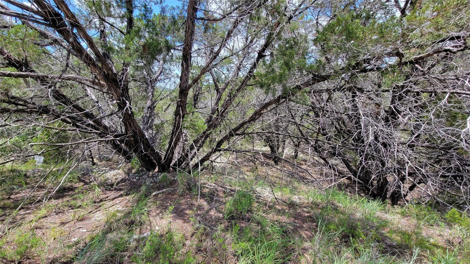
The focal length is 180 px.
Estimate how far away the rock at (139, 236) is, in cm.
189.9
